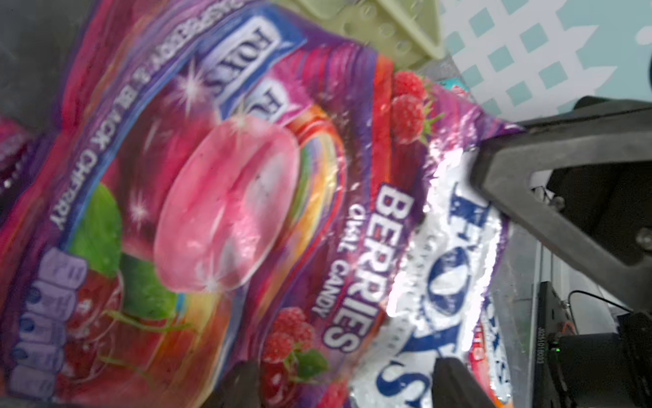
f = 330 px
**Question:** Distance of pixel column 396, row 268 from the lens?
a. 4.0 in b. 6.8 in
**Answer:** a

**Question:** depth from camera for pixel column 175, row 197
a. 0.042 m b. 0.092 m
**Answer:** b

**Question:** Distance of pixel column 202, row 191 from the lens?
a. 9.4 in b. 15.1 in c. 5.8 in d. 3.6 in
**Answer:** d

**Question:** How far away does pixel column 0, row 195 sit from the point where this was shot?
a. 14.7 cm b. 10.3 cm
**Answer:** b

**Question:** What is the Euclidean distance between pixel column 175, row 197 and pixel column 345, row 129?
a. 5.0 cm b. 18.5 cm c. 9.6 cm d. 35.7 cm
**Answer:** a

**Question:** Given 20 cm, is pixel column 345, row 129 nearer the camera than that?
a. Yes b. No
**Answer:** a

